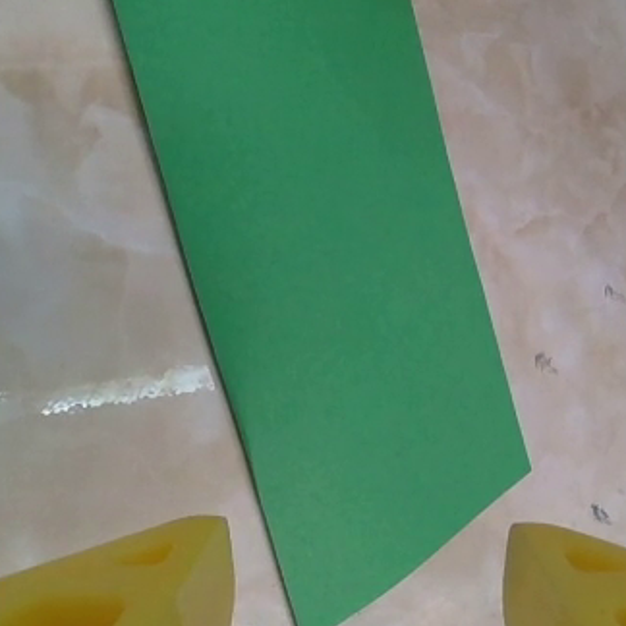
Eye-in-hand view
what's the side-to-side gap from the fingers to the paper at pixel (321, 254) Left: 1.2 cm
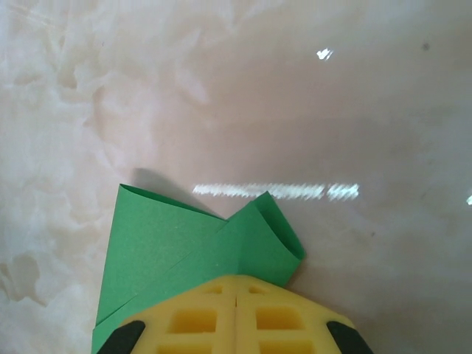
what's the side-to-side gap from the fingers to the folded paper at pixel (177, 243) Left: 2.1 cm
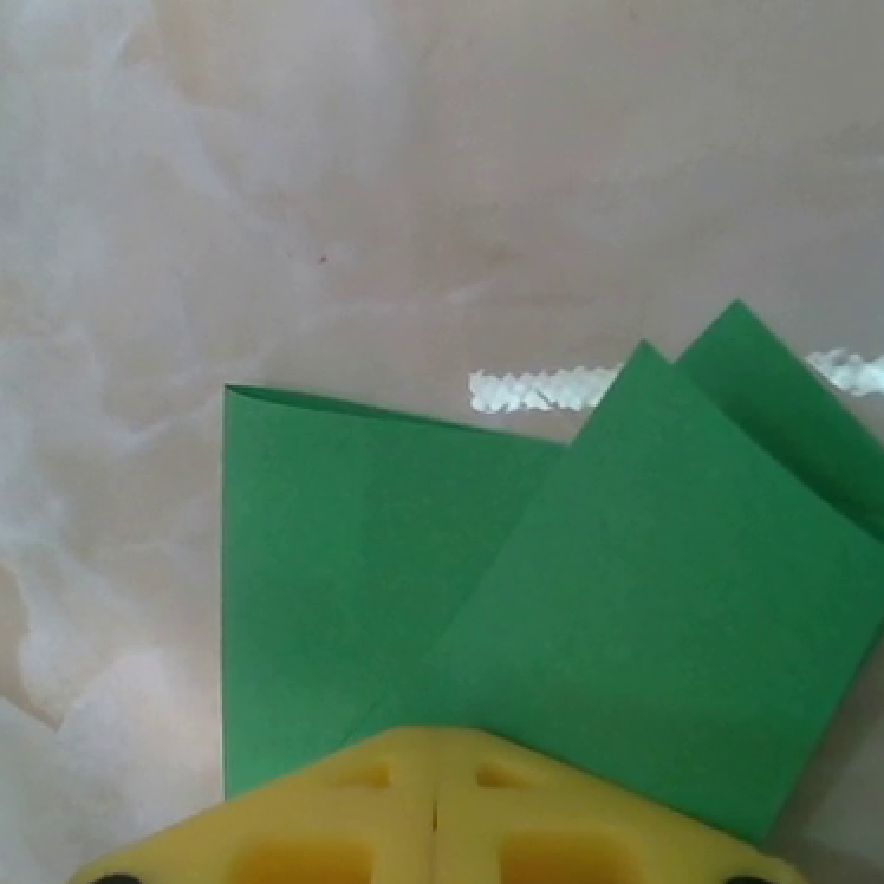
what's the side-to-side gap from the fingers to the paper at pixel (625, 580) Right: 1.5 cm
